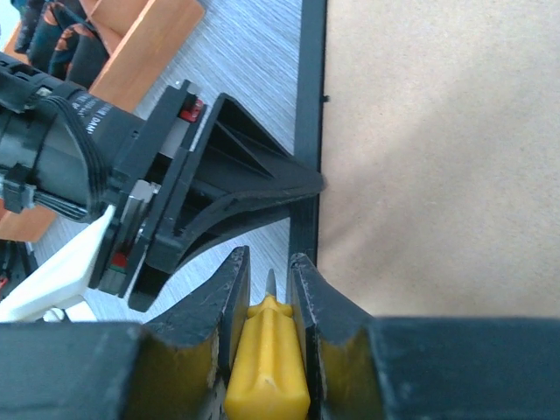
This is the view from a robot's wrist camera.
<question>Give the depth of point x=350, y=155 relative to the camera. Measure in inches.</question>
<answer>About 9.3in.</answer>
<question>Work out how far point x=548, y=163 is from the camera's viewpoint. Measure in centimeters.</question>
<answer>About 17.5cm.</answer>
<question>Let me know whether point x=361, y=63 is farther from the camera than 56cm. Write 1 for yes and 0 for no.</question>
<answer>0</answer>
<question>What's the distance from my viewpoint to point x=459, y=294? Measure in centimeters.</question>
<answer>About 18.6cm.</answer>
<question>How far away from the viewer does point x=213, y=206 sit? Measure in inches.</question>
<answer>About 6.3in.</answer>
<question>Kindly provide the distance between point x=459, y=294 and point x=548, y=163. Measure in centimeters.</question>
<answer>About 7.4cm.</answer>
